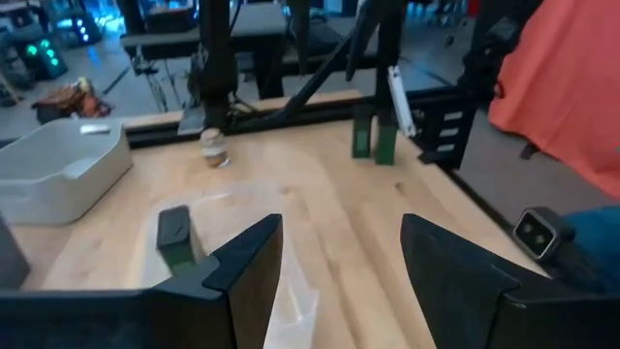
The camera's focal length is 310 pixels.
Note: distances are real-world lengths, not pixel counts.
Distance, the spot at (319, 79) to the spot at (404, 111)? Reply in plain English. Best guess: 18.5 centimeters.
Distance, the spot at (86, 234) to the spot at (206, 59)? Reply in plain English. Best guess: 33.1 centimeters.
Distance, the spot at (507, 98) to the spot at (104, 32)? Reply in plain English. Best guess: 535.6 centimeters.
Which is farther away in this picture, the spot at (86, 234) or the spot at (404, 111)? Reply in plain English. The farther one is the spot at (404, 111).
